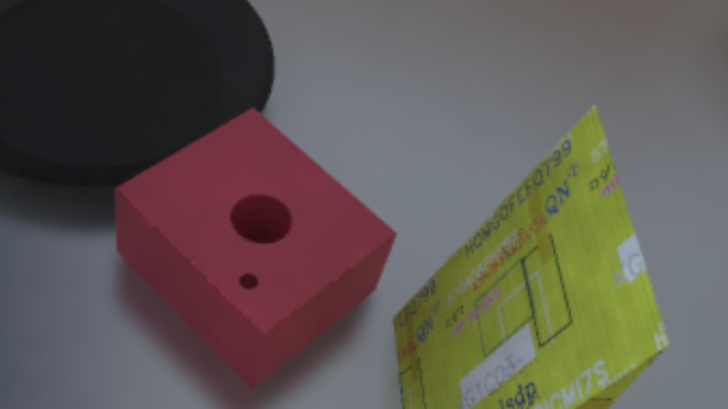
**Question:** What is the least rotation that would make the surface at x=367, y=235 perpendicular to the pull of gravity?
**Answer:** approx. 1 deg

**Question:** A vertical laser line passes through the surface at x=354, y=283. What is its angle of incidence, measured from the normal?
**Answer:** approx. 90 deg

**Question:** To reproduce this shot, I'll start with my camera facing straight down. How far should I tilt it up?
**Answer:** approx. 40 deg

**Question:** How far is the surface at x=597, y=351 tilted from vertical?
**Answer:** approx. 15 deg

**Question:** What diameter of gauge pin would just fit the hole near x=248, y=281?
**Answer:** approx. 1.0 centimeters

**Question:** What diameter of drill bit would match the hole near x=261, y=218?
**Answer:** approx. 3.5 centimeters

